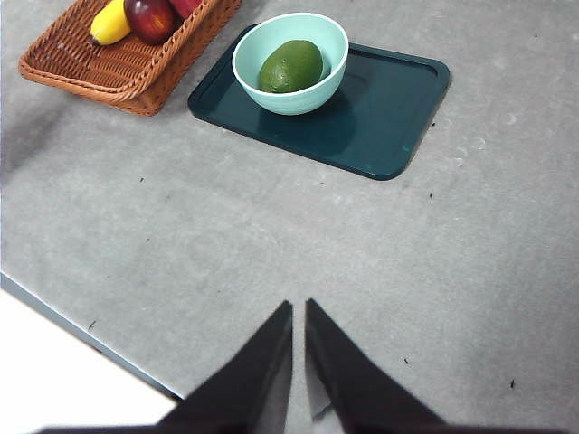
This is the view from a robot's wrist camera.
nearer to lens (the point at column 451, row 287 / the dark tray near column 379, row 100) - The point at column 451, row 287
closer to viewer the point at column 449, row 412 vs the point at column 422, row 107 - The point at column 449, row 412
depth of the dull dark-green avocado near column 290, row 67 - 411 mm
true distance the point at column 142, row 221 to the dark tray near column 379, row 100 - 279 mm
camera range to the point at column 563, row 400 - 283 mm
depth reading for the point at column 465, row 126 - 409 mm
